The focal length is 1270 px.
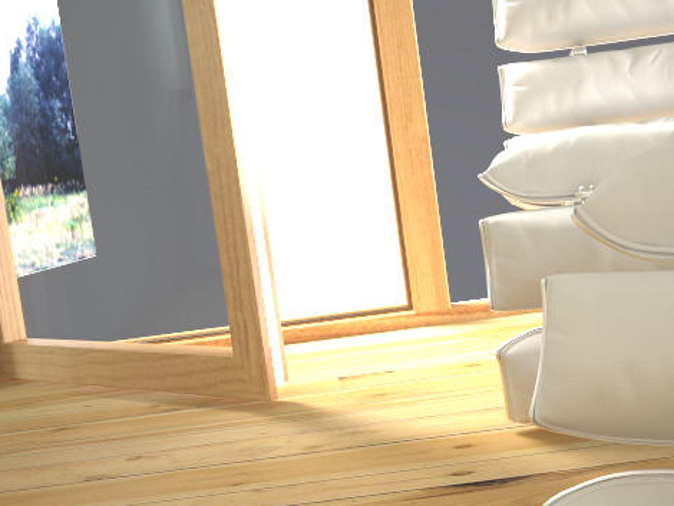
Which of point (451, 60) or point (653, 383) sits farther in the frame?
point (451, 60)

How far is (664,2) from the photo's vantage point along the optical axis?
218 cm

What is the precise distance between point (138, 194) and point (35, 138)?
13.6 inches

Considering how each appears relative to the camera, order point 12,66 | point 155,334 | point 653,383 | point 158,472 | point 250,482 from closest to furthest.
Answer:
point 653,383
point 250,482
point 158,472
point 155,334
point 12,66

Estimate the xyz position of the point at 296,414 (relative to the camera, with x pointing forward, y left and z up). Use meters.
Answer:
(2.04, 0.07, -0.26)

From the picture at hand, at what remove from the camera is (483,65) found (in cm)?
272

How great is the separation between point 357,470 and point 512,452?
20cm

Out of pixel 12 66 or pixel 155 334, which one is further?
pixel 12 66

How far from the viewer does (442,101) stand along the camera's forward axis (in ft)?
8.95

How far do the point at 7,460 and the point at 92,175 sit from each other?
0.62 m

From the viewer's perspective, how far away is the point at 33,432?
2.19 m

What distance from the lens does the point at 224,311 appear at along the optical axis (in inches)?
85.5

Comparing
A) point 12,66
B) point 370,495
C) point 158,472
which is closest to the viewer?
point 370,495

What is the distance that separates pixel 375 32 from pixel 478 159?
1.16 feet

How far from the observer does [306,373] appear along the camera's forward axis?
2.39 m

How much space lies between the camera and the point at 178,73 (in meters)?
2.16

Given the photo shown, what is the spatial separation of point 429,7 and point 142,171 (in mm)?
792

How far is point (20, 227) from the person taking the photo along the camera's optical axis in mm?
2619

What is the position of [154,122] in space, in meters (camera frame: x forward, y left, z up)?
(2.23, 0.32, 0.23)

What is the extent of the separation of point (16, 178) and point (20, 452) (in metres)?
0.74

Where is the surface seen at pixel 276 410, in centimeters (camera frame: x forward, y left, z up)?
(209, 10, -26)

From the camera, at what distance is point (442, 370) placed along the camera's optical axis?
7.33 feet
